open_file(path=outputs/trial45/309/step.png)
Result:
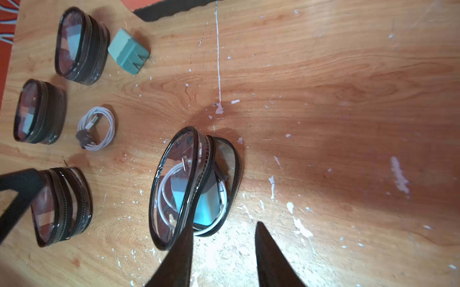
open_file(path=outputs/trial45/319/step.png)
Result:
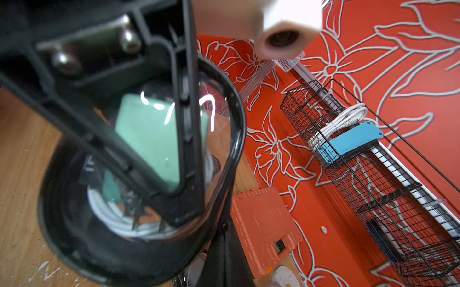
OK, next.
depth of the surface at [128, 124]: 66 mm.
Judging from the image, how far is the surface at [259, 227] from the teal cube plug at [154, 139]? 467 mm.
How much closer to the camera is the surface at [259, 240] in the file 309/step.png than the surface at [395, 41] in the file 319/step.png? 375 mm.
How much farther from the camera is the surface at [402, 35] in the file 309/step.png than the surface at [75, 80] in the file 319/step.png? 87 mm.
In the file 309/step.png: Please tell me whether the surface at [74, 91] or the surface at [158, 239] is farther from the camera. The surface at [74, 91].
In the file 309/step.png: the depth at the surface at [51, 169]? 245 mm.
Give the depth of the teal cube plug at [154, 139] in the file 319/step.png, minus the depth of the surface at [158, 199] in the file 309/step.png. -88 mm.
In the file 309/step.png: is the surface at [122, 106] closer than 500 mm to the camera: Yes.
